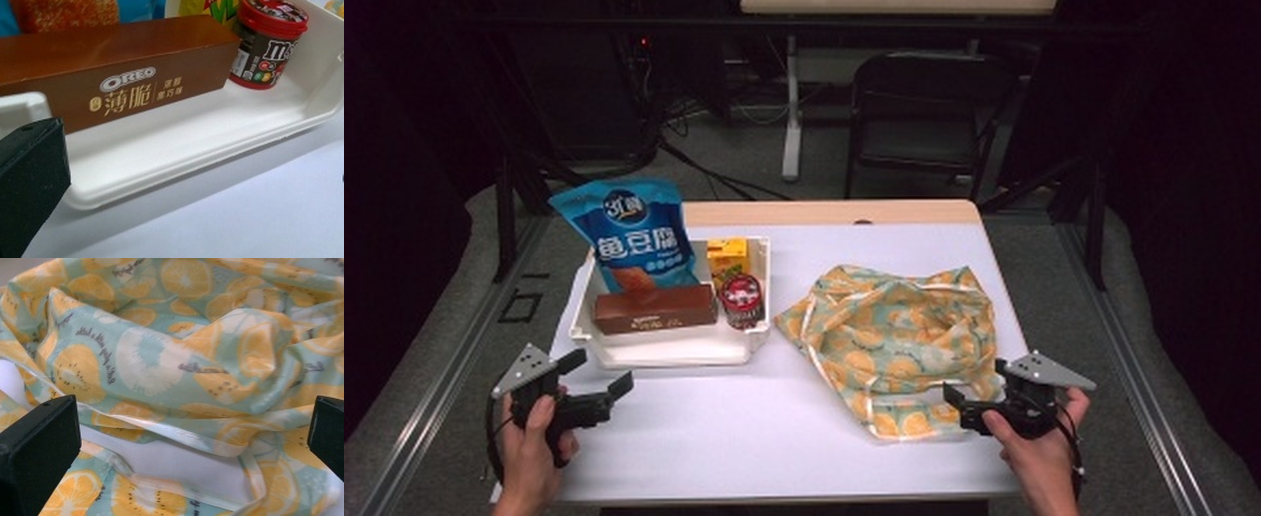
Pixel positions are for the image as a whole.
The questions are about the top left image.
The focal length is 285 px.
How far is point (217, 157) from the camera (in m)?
0.189
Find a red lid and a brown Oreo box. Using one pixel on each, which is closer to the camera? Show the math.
Red lid: at (275, 13), depth ~ 24.5 cm
Brown Oreo box: at (107, 73), depth ~ 18.2 cm
Depths: 18.2 < 24.5
Closer to the camera: brown Oreo box
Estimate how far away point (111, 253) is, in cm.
15.0
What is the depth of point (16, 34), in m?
0.198
